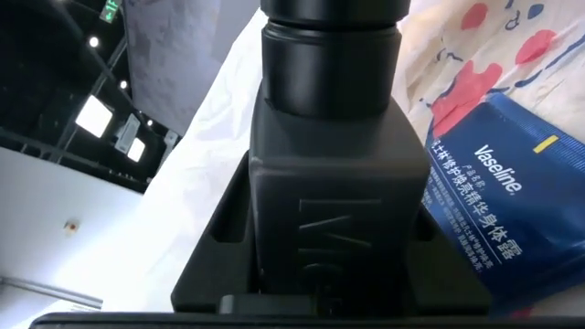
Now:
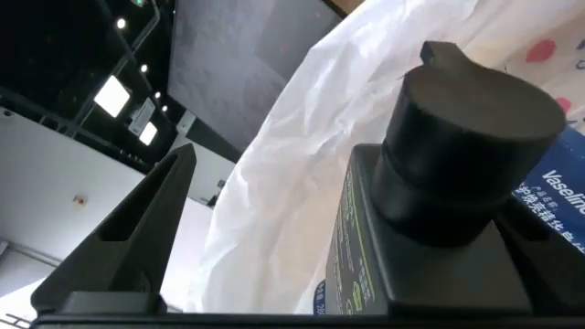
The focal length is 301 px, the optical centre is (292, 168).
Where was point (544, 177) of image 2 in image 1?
[476, 154]
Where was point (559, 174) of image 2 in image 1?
[491, 148]
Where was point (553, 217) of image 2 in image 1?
[479, 198]
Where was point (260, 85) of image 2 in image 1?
hidden
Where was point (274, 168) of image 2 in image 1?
[201, 175]
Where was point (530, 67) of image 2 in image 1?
[465, 35]
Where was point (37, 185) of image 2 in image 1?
[25, 215]
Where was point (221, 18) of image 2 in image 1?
[172, 23]
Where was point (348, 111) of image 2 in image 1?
hidden
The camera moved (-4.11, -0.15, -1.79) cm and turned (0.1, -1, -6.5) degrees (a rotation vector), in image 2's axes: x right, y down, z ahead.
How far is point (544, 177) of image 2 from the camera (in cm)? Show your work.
Match in image 1: (476, 154)
Lens distortion: small
Without the rotation = (476, 154) rotated by (-0.1, 1, 6.5) degrees = (484, 176)
Parallax in x = 484 - 544 = -60 px
Pixels from centre = 484 - 292 = 192 px
Depth = (focal length * move right - pixels from centre * move ahead) / parallax = (301 * (-4.11) - 192 * (-1.79)) / (-60) = (-1237.11 - (-343.68)) / (-60) = -893.43 / (-60) = 14.9 cm
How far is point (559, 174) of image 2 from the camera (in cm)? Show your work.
Match in image 1: (491, 148)
Lens distortion: small
Without the rotation = (491, 148) rotated by (-0.1, 1, 6.5) degrees = (500, 172)
Parallax in x = 500 - 559 = -59 px
Pixels from centre = 500 - 292 = 208 px
Depth = (focal length * move right - pixels from centre * move ahead) / parallax = (301 * (-4.11) - 208 * (-1.79)) / (-59) = (-1237.11 - (-372.32)) / (-59) = -864.79 / (-59) = 14.7 cm
